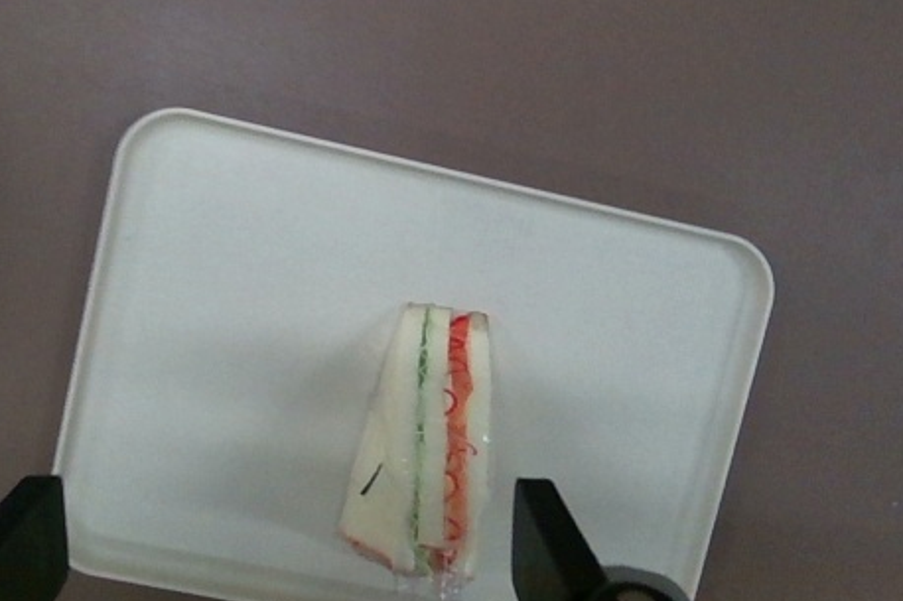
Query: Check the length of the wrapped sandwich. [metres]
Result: It's about 0.140 meters long.
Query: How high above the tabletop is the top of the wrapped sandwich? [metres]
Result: It reaches 0.095 meters.
